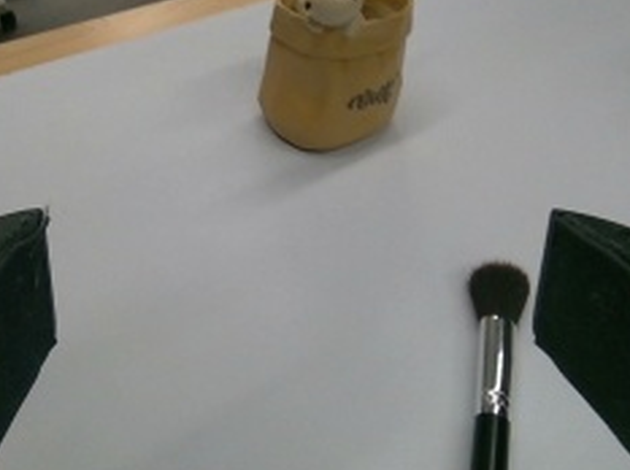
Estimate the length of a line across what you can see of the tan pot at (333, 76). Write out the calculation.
True size ≈ 7.4 cm
Edges: (268, 52), (399, 72)
Size in the image = √((399 − 268)² + (72 − 52)²) = 133 px
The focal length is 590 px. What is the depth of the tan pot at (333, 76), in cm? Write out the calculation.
Depth = focal length × true size / size in the image = 590 × 7.4 / 133 = 32.8 cm
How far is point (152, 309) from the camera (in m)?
0.26
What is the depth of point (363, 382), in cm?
23.1
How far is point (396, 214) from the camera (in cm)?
30.4
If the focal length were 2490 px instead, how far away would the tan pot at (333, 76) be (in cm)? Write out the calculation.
Depth = focal length × true size / size in the image = 2490 × 7.4 / 133 = 138.5 cm
